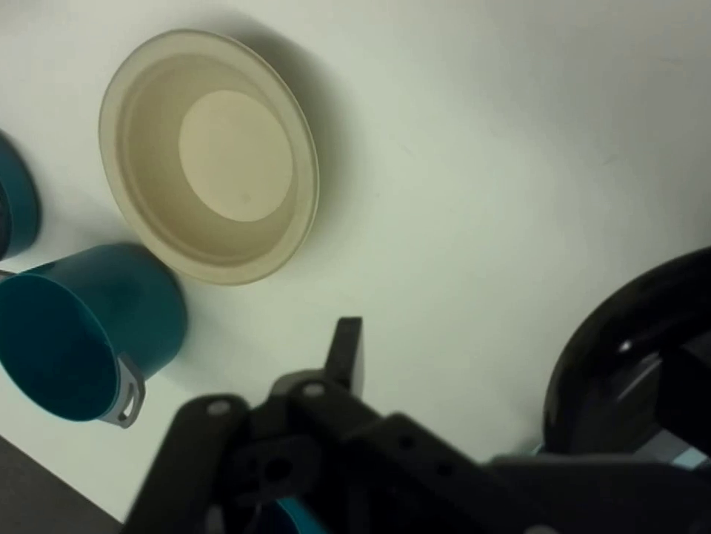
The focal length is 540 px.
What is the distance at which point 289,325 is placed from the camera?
41.5cm

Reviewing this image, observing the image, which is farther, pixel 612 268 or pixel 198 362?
pixel 198 362

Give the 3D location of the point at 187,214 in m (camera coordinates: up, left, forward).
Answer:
(0.037, 0.118, 0.396)

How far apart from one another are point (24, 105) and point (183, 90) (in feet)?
0.521

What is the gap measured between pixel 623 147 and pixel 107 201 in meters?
0.372

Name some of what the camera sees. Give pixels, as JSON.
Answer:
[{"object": "handle", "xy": [614, 333]}]

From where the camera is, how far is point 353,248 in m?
0.372

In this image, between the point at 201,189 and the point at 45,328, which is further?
the point at 45,328

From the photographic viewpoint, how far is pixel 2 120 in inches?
17.88

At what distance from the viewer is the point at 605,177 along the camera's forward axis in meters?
0.295

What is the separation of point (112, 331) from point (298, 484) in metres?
0.295

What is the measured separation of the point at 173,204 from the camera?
395 mm

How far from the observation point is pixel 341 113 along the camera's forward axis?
0.343 metres

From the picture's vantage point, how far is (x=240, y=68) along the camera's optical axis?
32.0cm

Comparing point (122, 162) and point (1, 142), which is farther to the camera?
point (1, 142)

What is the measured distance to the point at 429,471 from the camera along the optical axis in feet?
0.277

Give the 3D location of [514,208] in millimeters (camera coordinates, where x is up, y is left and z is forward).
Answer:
(36, -96, 321)

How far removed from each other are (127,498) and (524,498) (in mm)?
586
